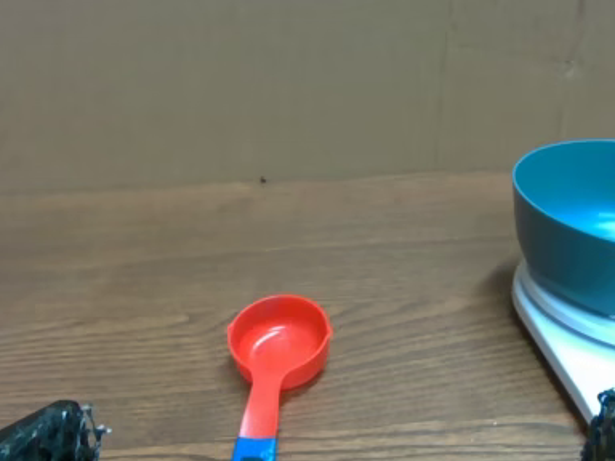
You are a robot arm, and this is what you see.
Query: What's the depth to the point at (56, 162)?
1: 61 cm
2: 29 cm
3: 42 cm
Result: 1
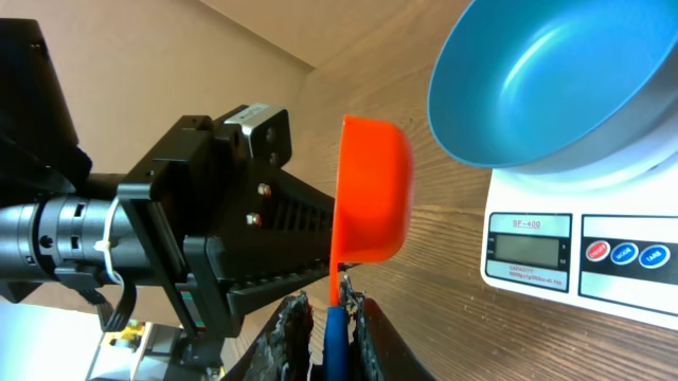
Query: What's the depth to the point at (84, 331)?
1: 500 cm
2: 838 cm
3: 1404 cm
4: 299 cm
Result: 4
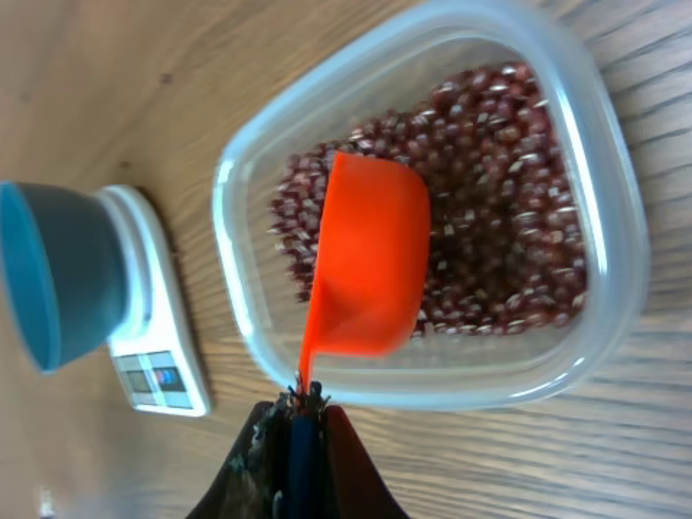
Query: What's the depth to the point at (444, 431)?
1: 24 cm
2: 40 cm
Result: 1
